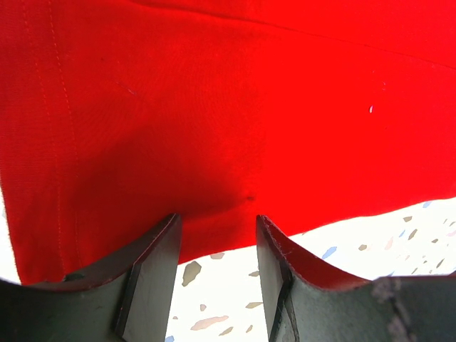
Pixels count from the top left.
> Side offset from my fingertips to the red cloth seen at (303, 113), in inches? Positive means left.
-1.9
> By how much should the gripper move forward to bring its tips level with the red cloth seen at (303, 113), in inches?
1.9
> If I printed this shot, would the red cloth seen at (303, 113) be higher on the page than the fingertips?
yes
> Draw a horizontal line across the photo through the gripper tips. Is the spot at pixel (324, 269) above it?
no
